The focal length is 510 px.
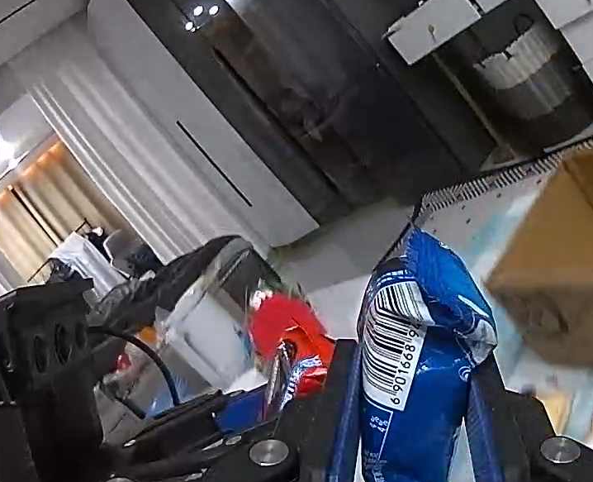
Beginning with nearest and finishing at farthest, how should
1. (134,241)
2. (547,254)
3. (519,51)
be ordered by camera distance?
(547,254)
(519,51)
(134,241)

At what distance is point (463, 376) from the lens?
10.1 cm

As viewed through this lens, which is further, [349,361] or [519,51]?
[519,51]

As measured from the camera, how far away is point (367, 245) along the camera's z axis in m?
2.69

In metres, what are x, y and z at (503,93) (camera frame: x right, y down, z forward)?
(0.858, -0.634, 1.959)

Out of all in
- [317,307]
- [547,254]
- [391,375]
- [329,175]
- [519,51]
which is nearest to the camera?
[391,375]

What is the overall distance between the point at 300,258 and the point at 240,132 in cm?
92.7

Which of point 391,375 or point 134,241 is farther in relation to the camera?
point 134,241

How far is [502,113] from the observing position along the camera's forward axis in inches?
82.14

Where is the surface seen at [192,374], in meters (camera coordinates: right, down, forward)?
(-0.269, 0.329, 1.233)

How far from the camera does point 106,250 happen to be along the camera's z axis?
182.36 inches

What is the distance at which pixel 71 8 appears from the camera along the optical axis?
3.43m

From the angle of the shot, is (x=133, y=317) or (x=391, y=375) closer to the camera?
(x=391, y=375)

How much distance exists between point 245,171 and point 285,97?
0.86 m

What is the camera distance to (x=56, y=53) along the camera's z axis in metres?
3.54

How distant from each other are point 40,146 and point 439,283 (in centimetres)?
510.2

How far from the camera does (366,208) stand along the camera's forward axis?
314.6cm

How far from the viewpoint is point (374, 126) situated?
99.32 inches

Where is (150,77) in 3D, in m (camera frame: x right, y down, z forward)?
(-1.109, -1.164, 3.487)

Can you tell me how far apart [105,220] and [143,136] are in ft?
4.01

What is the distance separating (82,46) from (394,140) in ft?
8.92

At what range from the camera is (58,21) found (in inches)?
135.99

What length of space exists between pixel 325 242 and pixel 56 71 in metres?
2.52
